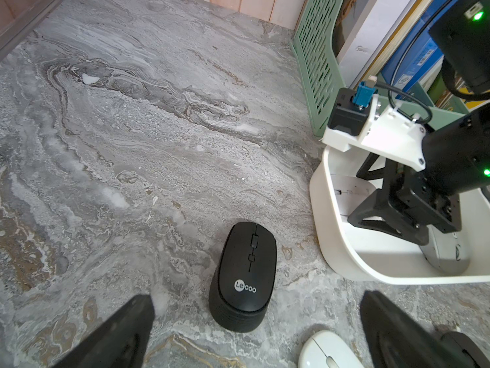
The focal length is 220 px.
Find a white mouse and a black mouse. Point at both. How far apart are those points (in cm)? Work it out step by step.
White mouse: at (327, 352), depth ≈ 20.4 cm
Black mouse: at (241, 288), depth ≈ 19.7 cm
Difference in the image plane ≈ 9.8 cm
Depth difference = 20.4 − 19.7 = 0.7 cm
Distance = √(difference in the image plane² + depth difference²) = √(9.8² + 0.7²) = 9.8 cm
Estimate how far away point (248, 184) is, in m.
0.287
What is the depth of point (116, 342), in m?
0.072
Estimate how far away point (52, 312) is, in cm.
18.0
